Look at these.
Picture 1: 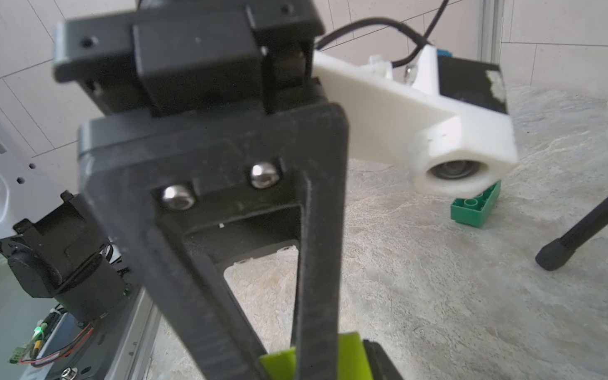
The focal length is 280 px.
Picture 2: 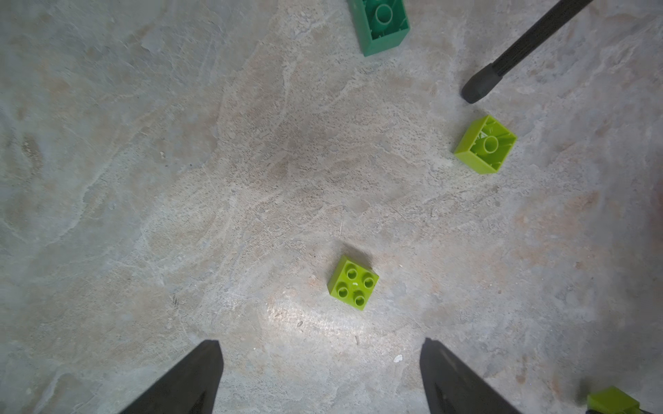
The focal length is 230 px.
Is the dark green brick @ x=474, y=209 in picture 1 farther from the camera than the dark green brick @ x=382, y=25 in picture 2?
yes
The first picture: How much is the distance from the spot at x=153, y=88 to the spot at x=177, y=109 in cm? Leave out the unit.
0.6
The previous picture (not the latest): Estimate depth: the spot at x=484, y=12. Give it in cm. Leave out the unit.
57.2
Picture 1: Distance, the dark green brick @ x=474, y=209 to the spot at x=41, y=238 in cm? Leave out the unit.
45.7
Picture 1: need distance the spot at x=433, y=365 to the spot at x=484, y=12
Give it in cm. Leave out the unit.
64.4
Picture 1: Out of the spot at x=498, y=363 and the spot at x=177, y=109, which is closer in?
spot at x=177, y=109
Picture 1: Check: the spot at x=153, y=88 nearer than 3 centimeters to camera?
no
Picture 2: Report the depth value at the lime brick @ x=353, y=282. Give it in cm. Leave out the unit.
18.5
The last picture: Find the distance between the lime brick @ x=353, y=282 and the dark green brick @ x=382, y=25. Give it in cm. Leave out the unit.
17.9
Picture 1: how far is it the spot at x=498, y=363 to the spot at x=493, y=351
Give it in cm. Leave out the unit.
0.8
